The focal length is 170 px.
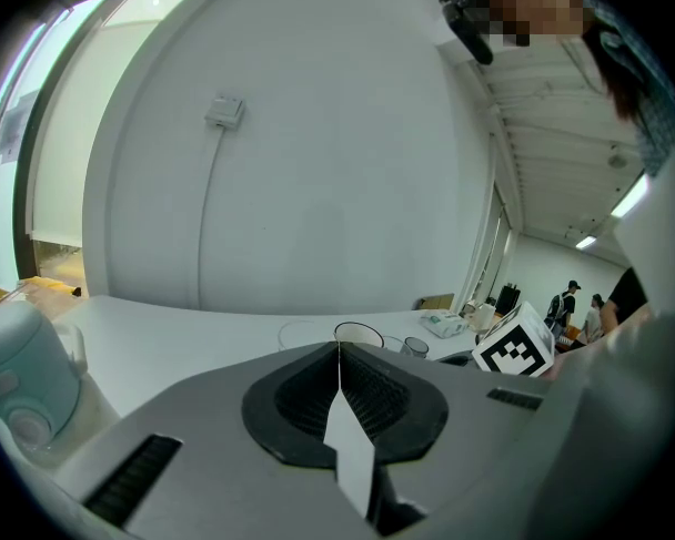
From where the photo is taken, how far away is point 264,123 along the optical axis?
33.5 centimetres

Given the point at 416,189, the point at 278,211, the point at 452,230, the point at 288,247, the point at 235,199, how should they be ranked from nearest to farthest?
the point at 235,199 < the point at 278,211 < the point at 288,247 < the point at 416,189 < the point at 452,230

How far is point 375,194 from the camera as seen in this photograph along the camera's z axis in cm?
57.3

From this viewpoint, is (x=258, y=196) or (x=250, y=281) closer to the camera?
(x=258, y=196)

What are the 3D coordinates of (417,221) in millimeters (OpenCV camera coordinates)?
(384, -231, 736)

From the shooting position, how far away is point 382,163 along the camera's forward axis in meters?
0.545

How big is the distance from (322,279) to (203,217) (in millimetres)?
403

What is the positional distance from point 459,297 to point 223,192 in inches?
72.79

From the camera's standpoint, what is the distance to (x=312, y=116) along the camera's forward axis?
382mm

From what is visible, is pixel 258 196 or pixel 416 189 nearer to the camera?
pixel 258 196

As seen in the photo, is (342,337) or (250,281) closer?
(342,337)

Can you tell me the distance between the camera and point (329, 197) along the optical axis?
49.5cm

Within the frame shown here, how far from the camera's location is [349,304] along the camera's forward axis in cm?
66.7

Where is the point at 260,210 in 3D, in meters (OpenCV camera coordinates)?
(-0.209, -0.162, 0.413)

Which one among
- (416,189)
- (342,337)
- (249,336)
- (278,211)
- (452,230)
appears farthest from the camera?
(452,230)

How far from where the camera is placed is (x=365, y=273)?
0.661m

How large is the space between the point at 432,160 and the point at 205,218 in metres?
0.964

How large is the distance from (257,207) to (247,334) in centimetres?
31.9

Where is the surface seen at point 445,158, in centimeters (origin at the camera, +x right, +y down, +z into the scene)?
(60.1, -61.3, 72.3)

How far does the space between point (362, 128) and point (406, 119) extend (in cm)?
26.6

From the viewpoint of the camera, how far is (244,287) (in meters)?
0.453

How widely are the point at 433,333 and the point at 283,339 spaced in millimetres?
443

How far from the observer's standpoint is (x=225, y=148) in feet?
1.038
